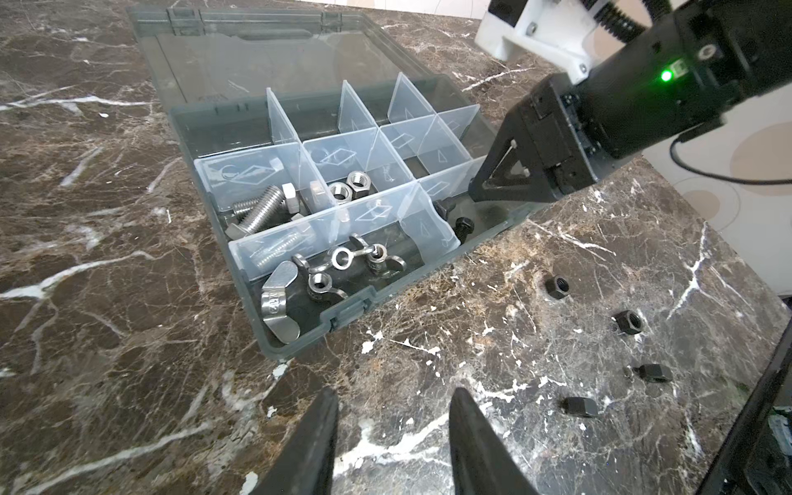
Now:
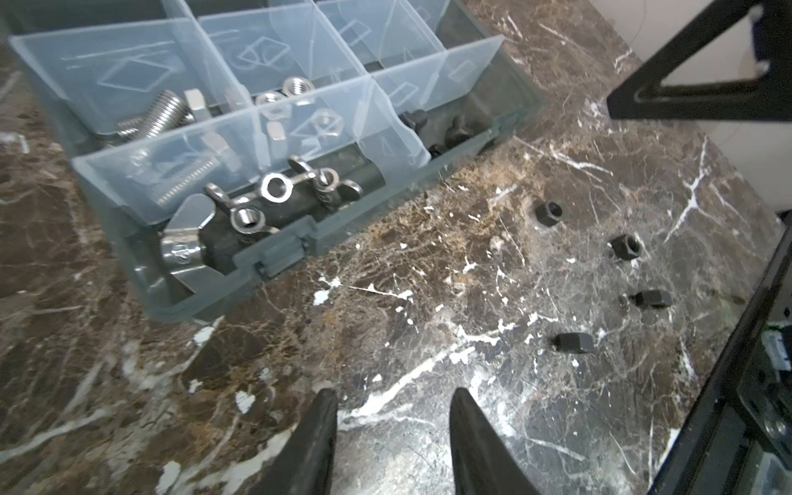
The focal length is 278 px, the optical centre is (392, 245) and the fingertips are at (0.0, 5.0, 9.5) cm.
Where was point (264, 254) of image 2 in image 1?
[340, 313]
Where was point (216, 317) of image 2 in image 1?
[292, 357]
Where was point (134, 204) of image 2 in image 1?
[247, 268]
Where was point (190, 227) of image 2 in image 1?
[280, 285]
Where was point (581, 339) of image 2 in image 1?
[586, 403]
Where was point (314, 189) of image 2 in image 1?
[366, 259]
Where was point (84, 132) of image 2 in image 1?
[215, 212]
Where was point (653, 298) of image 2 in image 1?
[654, 372]
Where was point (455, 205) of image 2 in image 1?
[476, 275]
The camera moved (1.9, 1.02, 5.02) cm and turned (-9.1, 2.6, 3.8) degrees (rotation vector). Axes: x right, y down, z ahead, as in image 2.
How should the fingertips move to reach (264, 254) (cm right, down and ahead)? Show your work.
Match in image 1: (340, 313)
Lens distortion: small
Corrected for the turn = (340, 313) rotated by (9.1, -2.6, -3.8) degrees = (331, 272)
Disparity in x = 331 − 264 = 67 px
Pixels from centre = 331 − 392 = -61 px
Depth = (focal length × move right − pixels from centre × move ahead) / disparity = (278 × 1.9 − (-61) × 5.02) / 67 = (528.2 − (-306.22)) / 67 = 834.42 / 67 = 12.5 cm
Right of the camera = (x − centre x) × depth / focal length = (264 − 392) × 12.5 / 278 = -5.8 cm
Down from the camera = (y − centre y) × depth / focal length = (254 − 245) × 12.5 / 278 = 0.4 cm
Offset = (right, down, depth) − fingertips = (-5.8, 0.4, 12.5) − (0.0, 5.0, 9.5) = (-5.8, -4.6, 3.0) cm
Would the fingertips close on that exact spot? no
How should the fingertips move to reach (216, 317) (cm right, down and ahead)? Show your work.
Match in image 1: (292, 357)
Lens distortion: small
Corrected for the turn = (292, 357) rotated by (9.1, -2.6, -3.8) degrees = (289, 316)
Disparity in x = 289 − 216 = 73 px
Pixels from centre = 289 − 392 = -103 px
Depth = (focal length × move right − pixels from centre × move ahead) / disparity = (278 × 1.9 − (-103) × 5.02) / 73 = (528.2 − (-517.06)) / 73 = 1045.26 / 73 = 14.3 cm
Right of the camera ≈ -9.1 cm
Down from the camera ≈ 3.4 cm
Offset = (right, down, depth) − fingertips = (-9.1, 3.4, 14.3) − (0.0, 5.0, 9.5) = (-9.1, -1.6, 4.8) cm
Would the fingertips close on that exact spot? no
